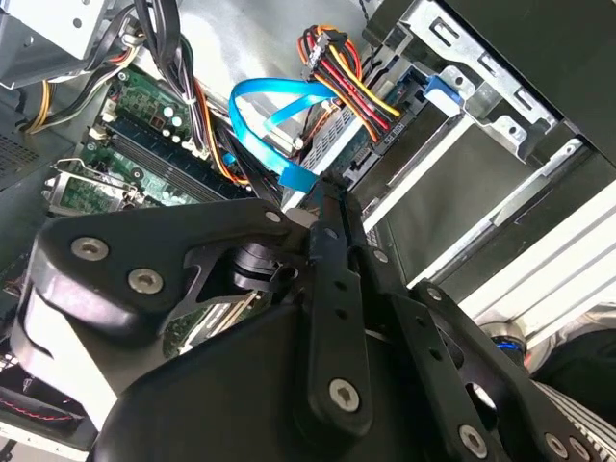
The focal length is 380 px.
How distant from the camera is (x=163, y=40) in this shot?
0.666 feet

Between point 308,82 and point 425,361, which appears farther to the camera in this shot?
point 308,82

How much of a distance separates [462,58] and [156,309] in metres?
0.146

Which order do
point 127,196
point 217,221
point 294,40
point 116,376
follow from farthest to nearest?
1. point 127,196
2. point 294,40
3. point 217,221
4. point 116,376

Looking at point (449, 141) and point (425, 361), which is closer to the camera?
point (425, 361)

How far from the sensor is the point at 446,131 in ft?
0.596

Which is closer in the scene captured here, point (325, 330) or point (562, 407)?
point (325, 330)

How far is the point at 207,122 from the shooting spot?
0.265 meters

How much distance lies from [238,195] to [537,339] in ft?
1.320

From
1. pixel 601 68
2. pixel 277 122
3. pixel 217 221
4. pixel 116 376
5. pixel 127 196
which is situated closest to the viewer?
pixel 116 376

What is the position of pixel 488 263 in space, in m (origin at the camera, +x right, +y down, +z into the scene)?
(0.093, 0.017, 0.194)

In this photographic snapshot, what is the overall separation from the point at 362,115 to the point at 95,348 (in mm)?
146

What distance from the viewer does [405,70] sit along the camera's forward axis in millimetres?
175

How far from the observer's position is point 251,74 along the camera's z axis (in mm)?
316

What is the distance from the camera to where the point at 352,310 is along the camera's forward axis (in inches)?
3.36

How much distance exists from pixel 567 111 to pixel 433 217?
125 millimetres

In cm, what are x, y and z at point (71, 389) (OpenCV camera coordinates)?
(-4.2, 2.9, 6.8)

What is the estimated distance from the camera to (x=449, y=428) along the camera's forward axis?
0.217 feet

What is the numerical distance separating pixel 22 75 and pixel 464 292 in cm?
25.0

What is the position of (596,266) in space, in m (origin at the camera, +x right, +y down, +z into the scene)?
(0.311, 0.040, 0.405)

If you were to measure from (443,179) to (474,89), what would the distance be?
0.125m

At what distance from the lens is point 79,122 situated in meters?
0.330

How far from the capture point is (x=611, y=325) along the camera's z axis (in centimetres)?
69.3
